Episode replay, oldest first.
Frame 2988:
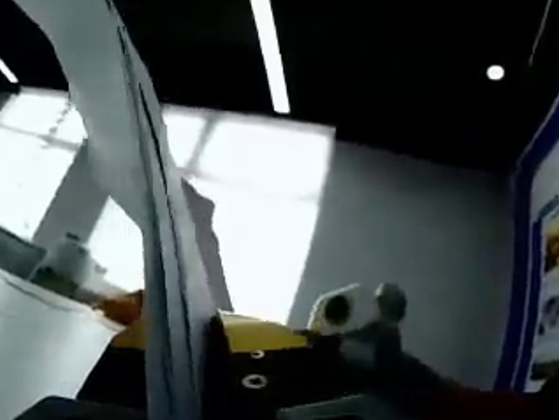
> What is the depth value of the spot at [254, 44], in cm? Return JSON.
{"estimate_cm": 274}
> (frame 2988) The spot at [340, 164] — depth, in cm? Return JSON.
{"estimate_cm": 289}
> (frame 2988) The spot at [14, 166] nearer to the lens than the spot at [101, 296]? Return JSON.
{"estimate": false}
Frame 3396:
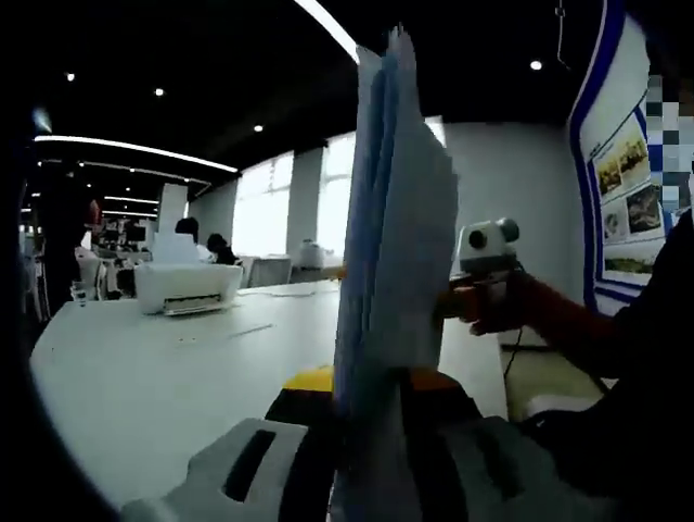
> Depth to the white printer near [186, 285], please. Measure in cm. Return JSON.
{"estimate_cm": 60}
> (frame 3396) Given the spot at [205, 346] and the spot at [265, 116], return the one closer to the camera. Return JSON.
{"estimate": "spot at [205, 346]"}
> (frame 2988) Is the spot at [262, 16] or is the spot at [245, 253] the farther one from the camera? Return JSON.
{"estimate": "spot at [245, 253]"}
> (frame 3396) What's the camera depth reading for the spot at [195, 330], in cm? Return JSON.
{"estimate_cm": 44}
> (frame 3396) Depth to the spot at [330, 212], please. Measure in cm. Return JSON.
{"estimate_cm": 304}
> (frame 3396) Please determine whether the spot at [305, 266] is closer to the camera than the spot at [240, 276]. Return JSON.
{"estimate": false}
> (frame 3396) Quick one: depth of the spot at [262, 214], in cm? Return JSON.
{"estimate_cm": 361}
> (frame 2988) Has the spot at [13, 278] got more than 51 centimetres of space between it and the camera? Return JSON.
{"estimate": true}
